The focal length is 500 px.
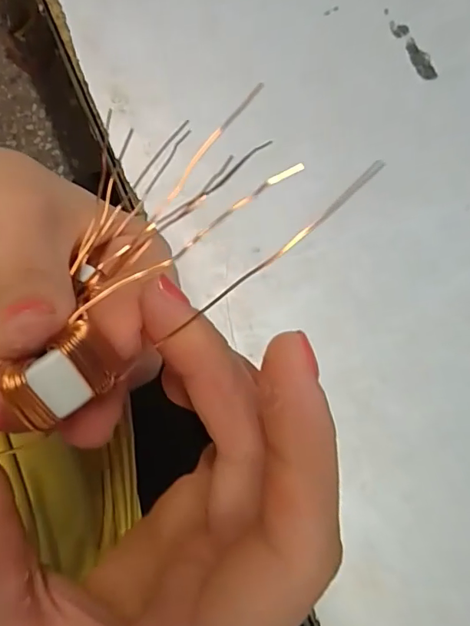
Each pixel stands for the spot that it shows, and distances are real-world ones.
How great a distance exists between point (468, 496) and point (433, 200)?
12.2 centimetres

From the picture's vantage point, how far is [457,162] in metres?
0.23

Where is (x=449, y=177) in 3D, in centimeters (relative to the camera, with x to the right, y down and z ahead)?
(9.4, -6.1, 22.7)

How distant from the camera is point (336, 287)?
0.22m

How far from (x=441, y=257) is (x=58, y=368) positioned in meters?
0.18

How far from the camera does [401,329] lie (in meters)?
0.22

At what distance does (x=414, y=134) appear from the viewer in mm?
230

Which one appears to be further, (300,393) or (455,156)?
(455,156)

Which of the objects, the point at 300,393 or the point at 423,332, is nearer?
the point at 300,393

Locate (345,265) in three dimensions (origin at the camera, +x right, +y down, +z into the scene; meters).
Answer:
(0.047, -0.022, 0.220)

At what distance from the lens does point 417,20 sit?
23.9cm

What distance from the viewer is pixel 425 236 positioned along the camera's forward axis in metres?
0.22

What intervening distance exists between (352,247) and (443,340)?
0.175 ft

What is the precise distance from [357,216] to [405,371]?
0.07m

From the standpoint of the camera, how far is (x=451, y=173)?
0.23 m

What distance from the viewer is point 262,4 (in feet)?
0.76

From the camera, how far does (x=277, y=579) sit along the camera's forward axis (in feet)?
0.33

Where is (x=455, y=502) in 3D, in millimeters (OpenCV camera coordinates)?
(85, 73, 208)

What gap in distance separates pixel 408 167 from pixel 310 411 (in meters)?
0.16

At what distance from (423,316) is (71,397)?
0.16 m
